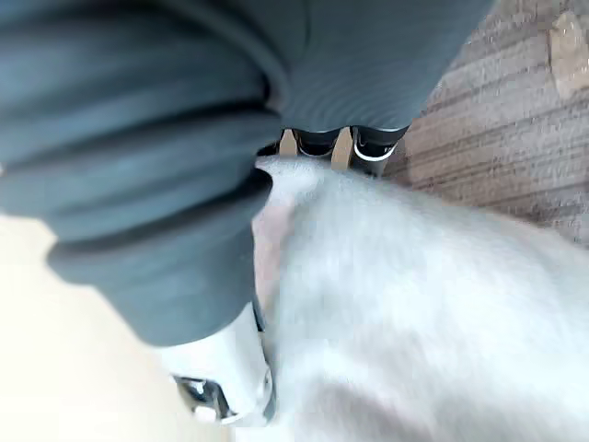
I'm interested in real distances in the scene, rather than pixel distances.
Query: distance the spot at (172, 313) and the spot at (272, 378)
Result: 0.050 m
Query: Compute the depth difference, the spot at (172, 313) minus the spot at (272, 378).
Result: -0.033 m
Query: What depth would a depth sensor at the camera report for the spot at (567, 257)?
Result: 0.084 m
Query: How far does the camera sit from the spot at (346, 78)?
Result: 0.063 m
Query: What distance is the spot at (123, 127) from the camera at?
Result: 0.046 m
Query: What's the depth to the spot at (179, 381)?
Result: 0.074 m
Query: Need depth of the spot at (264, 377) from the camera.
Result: 0.091 m
